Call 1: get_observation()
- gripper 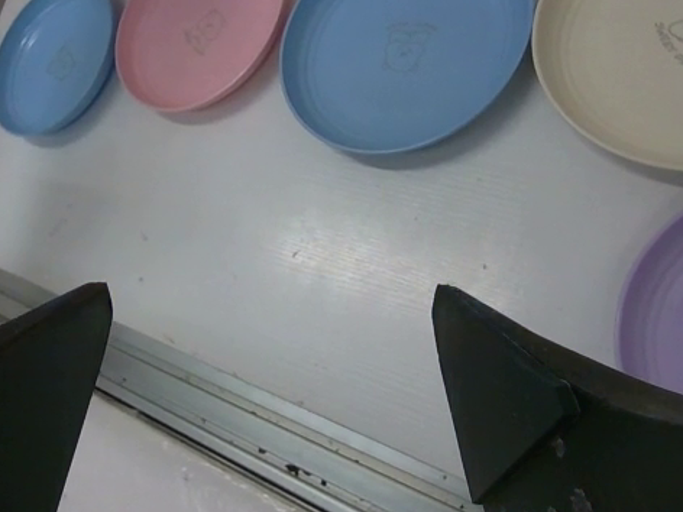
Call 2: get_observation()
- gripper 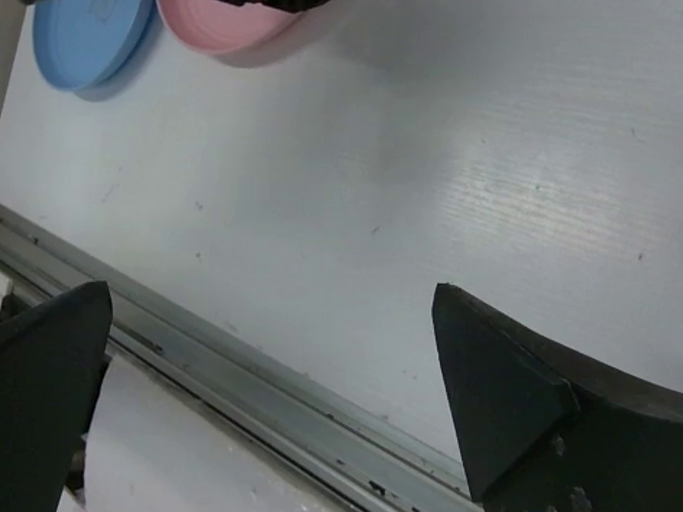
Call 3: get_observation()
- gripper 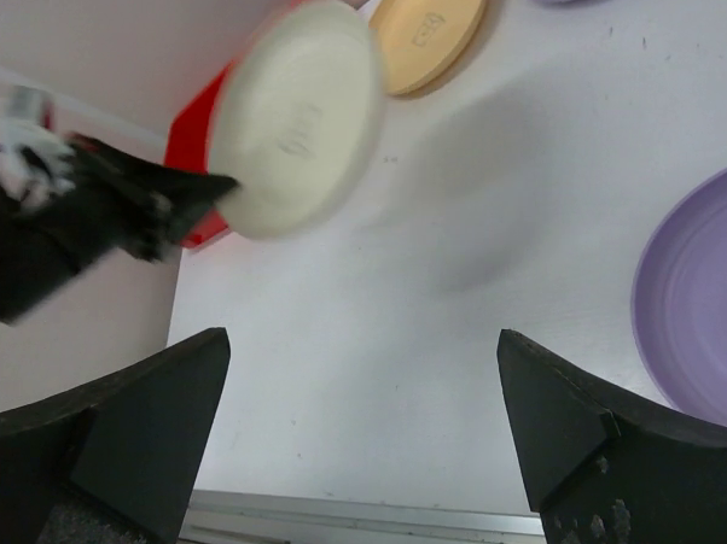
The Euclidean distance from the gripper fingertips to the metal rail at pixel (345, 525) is 0.40 meters.
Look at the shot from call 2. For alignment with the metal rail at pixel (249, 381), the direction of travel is left.
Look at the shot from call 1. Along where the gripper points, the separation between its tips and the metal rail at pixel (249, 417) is 0.09 meters.
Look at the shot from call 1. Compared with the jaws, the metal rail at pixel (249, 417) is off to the left.
